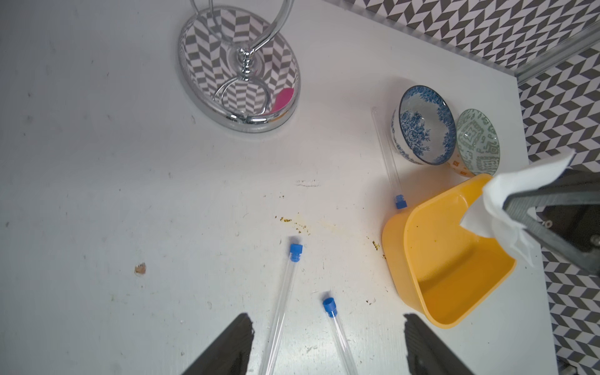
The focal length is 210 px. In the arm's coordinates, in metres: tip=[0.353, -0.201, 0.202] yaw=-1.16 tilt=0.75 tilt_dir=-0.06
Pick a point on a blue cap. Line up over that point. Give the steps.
Blue cap: at (330, 302)
Where the gripper would land: (254, 266)
Error right in the image ≈ 0.099 m
Error up in the image ≈ -0.046 m
Image right, in the arm's axes = (cos(yaw), sin(yaw)) = (cos(-1.16), sin(-1.16)) = (0.399, -0.917)
Image up, in the arm's axes = (-sin(yaw), cos(yaw)) = (0.917, 0.399)
Move = error right × image right + error up × image up = 0.099 × (0.399, -0.917) + (-0.046) × (0.917, 0.399) = (-0.003, -0.109) m
Goal = tip + move = (0.353, -0.201) + (-0.003, -0.109) = (0.350, -0.310) m
Length of the move = √((-0.003)² + (-0.109)²) = 0.109 m
Lined up before the move (within 0.02 m)? 0.109 ≥ 0.02, so no
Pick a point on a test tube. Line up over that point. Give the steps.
Test tube: at (269, 357)
Where the gripper would land: (254, 266)
Error right in the image ≈ 0.023 m
Error up in the image ≈ -0.100 m
Image right, in the arm's axes = (cos(yaw), sin(yaw)) = (cos(-1.16), sin(-1.16)) = (0.399, -0.917)
Image up, in the arm's axes = (-sin(yaw), cos(yaw)) = (0.917, 0.399)
Move = error right × image right + error up × image up = 0.023 × (0.399, -0.917) + (-0.100) × (0.917, 0.399) = (-0.083, -0.061) m
Goal = tip + move = (0.353, -0.201) + (-0.083, -0.061) = (0.270, -0.262) m
Length of the move = √((-0.083)² + (-0.061)²) = 0.103 m
Lined up before the move (within 0.02 m)? 0.103 ≥ 0.02, so no
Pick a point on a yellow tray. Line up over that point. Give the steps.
Yellow tray: at (448, 266)
Where the gripper would land: (254, 266)
Error right in the image ≈ 0.337 m
Error up in the image ≈ -0.013 m
Image right, in the arm's axes = (cos(yaw), sin(yaw)) = (cos(-1.16), sin(-1.16)) = (0.399, -0.917)
Image up, in the arm's axes = (-sin(yaw), cos(yaw)) = (0.917, 0.399)
Move = error right × image right + error up × image up = 0.337 × (0.399, -0.917) + (-0.013) × (0.917, 0.399) = (0.123, -0.314) m
Goal = tip + move = (0.353, -0.201) + (0.123, -0.314) = (0.476, -0.515) m
Length of the move = √(0.123² + (-0.314)²) = 0.337 m
Lined up before the move (within 0.02 m)? 0.337 ≥ 0.02, so no
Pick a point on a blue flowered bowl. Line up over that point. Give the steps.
Blue flowered bowl: at (423, 128)
Where the gripper would land: (254, 266)
Error right in the image ≈ 0.278 m
Error up in the image ≈ 0.214 m
Image right, in the arm's axes = (cos(yaw), sin(yaw)) = (cos(-1.16), sin(-1.16)) = (0.399, -0.917)
Image up, in the arm's axes = (-sin(yaw), cos(yaw)) = (0.917, 0.399)
Move = error right × image right + error up × image up = 0.278 × (0.399, -0.917) + 0.214 × (0.917, 0.399) = (0.307, -0.170) m
Goal = tip + move = (0.353, -0.201) + (0.307, -0.170) = (0.660, -0.371) m
Length of the move = √(0.307² + (-0.170)²) = 0.351 m
Lined up before the move (within 0.02 m)? 0.351 ≥ 0.02, so no
